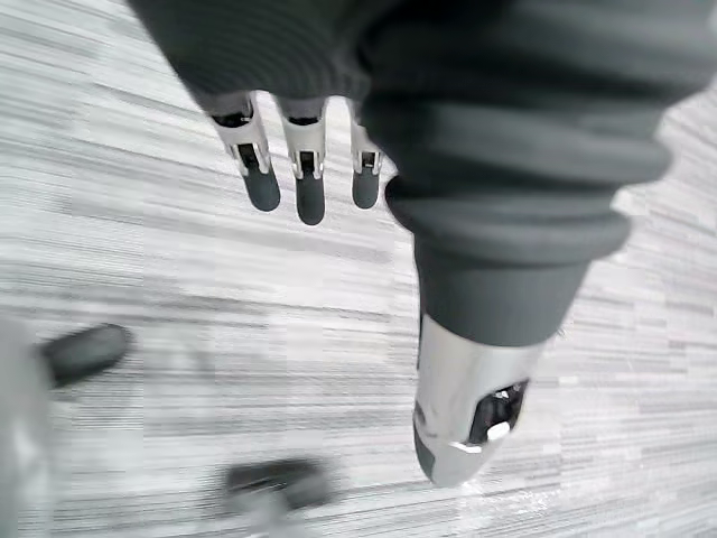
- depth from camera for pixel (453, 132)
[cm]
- 4.5 cm
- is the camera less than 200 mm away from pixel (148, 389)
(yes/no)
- no
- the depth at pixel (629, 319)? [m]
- 0.964 m
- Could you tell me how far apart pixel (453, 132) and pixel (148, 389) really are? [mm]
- 576 mm
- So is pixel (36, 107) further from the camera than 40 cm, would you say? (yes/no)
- yes
